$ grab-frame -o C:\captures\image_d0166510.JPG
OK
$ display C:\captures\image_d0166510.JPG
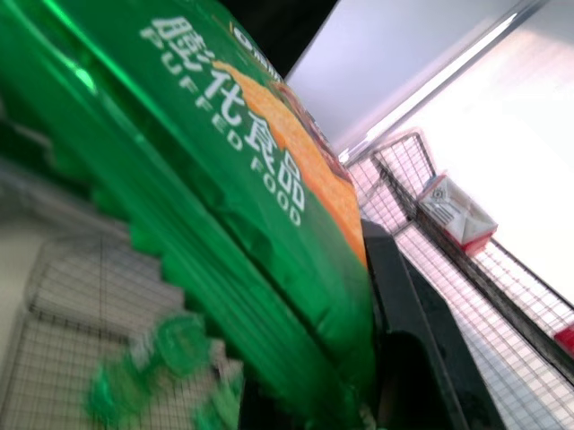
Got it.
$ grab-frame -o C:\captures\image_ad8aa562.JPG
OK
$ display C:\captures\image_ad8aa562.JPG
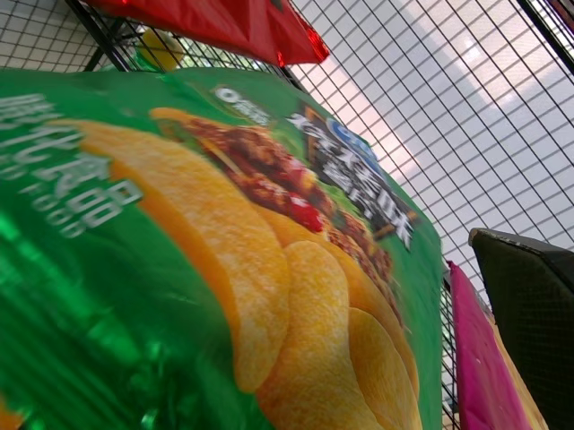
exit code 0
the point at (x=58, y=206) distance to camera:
7 cm
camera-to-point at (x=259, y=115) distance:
14 cm
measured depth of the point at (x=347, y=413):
8 cm
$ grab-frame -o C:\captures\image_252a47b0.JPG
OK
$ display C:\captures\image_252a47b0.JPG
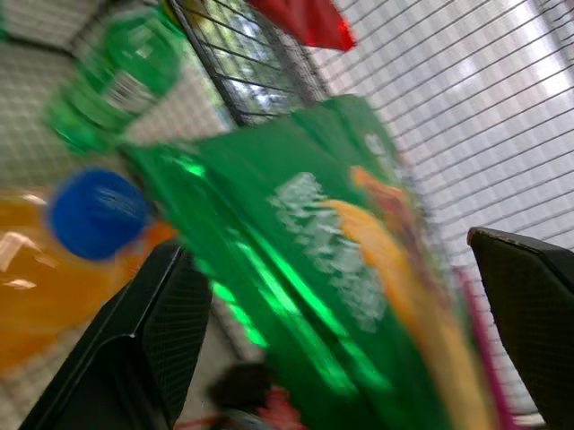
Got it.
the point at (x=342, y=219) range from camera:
9 cm
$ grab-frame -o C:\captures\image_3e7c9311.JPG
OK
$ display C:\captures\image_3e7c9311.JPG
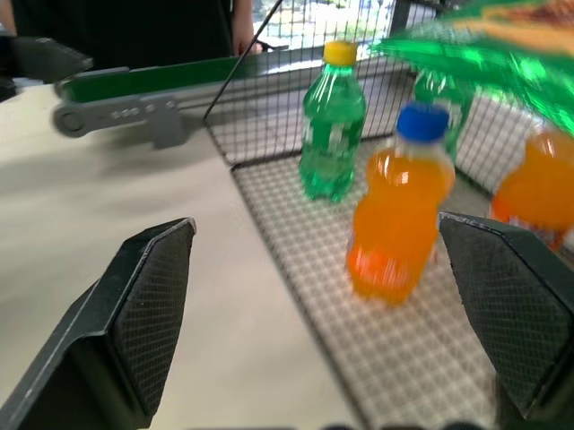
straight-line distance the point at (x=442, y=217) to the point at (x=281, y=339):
19 cm
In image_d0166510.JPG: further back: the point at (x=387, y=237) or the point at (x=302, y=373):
The point at (x=387, y=237)
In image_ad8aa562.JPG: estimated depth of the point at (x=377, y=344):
10 cm
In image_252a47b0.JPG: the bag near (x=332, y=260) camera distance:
8 cm
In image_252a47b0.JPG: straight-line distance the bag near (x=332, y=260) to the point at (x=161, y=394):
4 cm
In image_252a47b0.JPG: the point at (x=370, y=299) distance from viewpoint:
8 cm
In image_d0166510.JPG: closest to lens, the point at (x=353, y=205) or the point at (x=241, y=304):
The point at (x=241, y=304)
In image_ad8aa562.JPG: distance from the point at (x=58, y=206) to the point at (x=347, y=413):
8 cm
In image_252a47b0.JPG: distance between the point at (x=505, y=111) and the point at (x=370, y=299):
56 cm
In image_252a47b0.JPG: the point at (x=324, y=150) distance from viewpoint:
11 cm
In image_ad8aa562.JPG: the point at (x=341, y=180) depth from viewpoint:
15 cm
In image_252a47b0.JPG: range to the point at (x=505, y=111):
51 cm
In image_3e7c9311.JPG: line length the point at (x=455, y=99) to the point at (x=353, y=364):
27 cm
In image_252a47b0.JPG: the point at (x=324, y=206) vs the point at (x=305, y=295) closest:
The point at (x=305, y=295)
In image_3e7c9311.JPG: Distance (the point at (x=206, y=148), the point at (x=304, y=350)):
31 cm
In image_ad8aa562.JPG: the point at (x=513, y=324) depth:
8 cm
